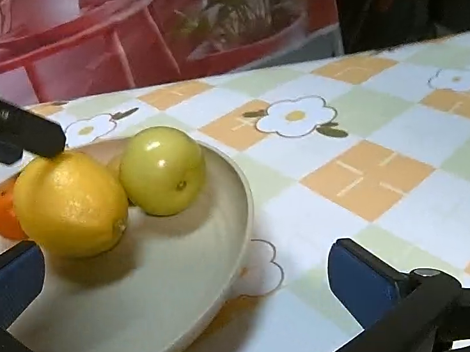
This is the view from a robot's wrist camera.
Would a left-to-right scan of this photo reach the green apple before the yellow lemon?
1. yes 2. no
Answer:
2
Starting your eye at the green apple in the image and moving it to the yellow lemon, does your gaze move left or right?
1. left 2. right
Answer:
1
